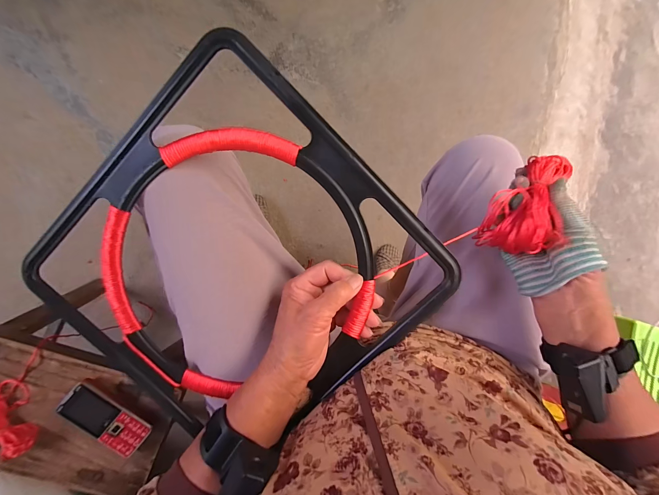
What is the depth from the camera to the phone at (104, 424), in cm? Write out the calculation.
Edge pixels: (67, 394), (142, 444)
Physical span parallel to the image plane ~ 13.7 cm
Apparent span = sqrt((142 - 67)**2 + (444 - 394)**2) = 90 px
Focal length ~ 280 px
Depth = focal length * physical span / apparent span = 280 * 13.7 / 90 = 42.6 cm
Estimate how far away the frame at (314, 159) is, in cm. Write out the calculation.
Edge pixels: (117, 142), (351, 376)
Physical span parallel to the image plane ~ 33.2 cm
Apparent span = sqrt((351 - 117)**2 + (376 - 142)**2) = 331 px
Depth = focal length * physical span / apparent span = 280 * 33.2 / 331 = 28.1 cm
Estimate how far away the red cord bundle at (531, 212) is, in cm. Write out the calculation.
Edge pixels: (473, 237), (564, 237)
Physical span parallel to the image plane ~ 10.0 cm
Apparent span = 564 - 473 = 91 px
Depth = focal length * physical span / apparent span = 280 * 10.0 / 91 = 30.8 cm
